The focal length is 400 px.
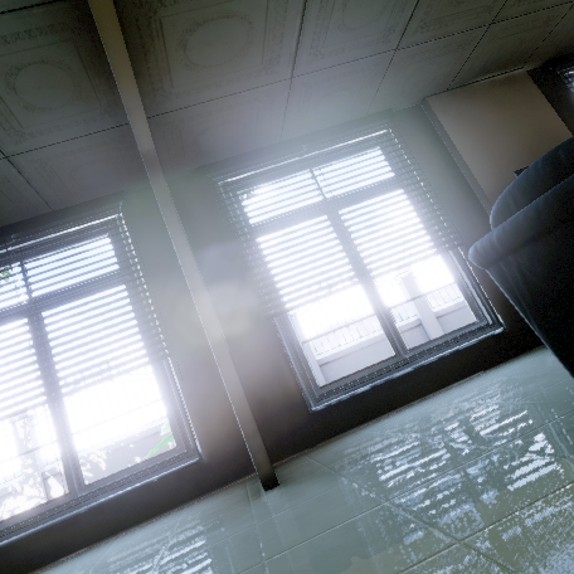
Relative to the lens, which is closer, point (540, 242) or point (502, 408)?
point (540, 242)

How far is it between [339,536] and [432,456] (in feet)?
2.27

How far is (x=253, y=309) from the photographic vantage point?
366cm

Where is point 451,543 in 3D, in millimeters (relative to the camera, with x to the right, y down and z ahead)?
(421, 666, 1094)

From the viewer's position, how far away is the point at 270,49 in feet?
9.74

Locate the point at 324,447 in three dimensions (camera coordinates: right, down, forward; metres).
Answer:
(0.28, 1.26, 3.21)

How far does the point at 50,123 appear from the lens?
2708mm

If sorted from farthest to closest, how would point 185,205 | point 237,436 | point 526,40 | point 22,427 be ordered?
point 22,427
point 526,40
point 185,205
point 237,436

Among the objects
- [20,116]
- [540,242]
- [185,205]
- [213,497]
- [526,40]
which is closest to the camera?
[540,242]

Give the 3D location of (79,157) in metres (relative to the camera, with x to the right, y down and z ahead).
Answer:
(-1.69, -1.05, 3.12)

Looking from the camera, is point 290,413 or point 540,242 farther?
point 290,413

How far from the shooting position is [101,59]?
244 cm

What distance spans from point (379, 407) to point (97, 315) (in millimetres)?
2570

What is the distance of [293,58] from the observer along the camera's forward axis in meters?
3.16

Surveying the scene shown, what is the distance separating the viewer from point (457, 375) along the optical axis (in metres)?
3.74

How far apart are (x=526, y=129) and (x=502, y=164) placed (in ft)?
1.89

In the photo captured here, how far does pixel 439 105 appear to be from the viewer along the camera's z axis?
14.8 ft

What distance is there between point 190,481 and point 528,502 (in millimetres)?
2647

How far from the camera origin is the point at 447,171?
4388 mm

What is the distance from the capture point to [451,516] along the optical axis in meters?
1.24

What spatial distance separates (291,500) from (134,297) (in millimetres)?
2281

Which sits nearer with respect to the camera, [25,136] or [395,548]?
[395,548]

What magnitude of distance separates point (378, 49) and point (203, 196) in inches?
79.1
